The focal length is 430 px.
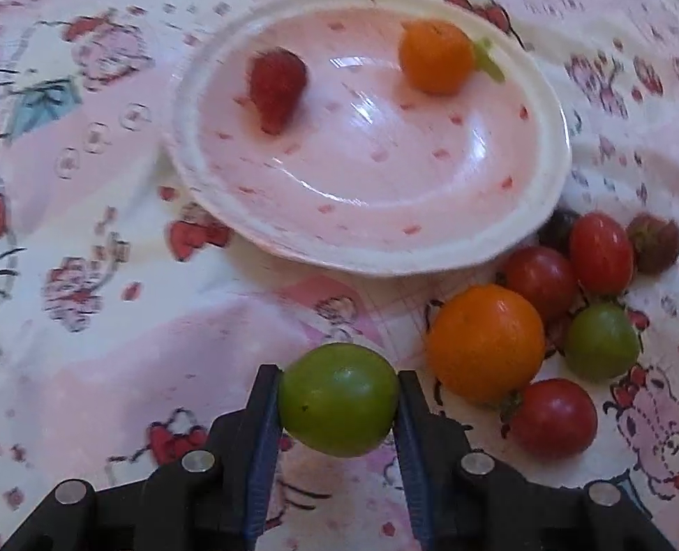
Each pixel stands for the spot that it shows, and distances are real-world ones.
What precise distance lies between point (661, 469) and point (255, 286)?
184 mm

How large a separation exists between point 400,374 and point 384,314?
0.052 meters

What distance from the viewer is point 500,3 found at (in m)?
0.234

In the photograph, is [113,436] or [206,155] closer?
[113,436]

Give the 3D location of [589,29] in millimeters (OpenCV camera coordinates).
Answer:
(184, -180, 238)

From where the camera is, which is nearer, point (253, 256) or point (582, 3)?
point (253, 256)

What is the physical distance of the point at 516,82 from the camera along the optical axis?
0.687 ft

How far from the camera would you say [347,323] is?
16.2 cm

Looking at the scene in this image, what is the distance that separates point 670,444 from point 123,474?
21.6 cm

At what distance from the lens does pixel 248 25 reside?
0.215 metres

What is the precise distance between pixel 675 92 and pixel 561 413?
0.276 meters

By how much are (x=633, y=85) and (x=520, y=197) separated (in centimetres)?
16.3

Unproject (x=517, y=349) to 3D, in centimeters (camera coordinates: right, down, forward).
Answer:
(6.0, 2.5, 13.6)

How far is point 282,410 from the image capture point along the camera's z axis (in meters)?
0.105

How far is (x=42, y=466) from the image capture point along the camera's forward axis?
0.121m

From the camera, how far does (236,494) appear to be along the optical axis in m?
0.072

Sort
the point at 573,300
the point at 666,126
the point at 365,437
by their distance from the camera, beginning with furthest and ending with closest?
the point at 666,126 → the point at 573,300 → the point at 365,437

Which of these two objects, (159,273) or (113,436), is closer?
(113,436)

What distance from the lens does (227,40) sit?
20.9 cm

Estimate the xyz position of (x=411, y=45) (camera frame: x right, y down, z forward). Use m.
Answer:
(0.039, -0.122, 0.204)

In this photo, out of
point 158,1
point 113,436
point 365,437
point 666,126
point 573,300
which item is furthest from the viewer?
point 158,1

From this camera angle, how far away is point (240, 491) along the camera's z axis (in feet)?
0.238

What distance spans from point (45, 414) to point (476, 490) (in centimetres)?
14.8
